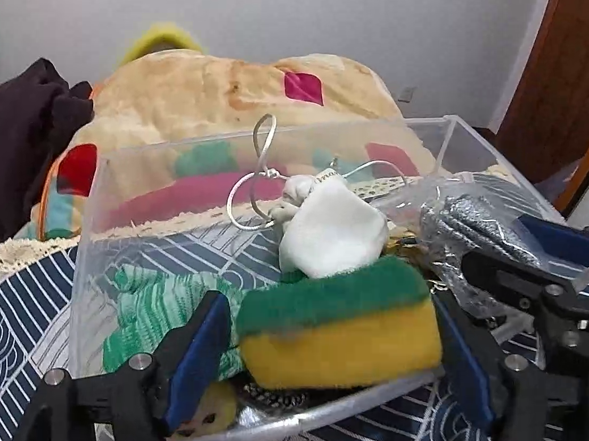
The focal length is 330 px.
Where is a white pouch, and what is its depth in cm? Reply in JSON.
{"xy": [335, 235], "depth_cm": 15.2}
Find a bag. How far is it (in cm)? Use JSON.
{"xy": [479, 219], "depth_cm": 15.5}
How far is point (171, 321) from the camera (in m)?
0.105
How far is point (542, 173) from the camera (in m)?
1.802
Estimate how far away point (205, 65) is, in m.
0.586
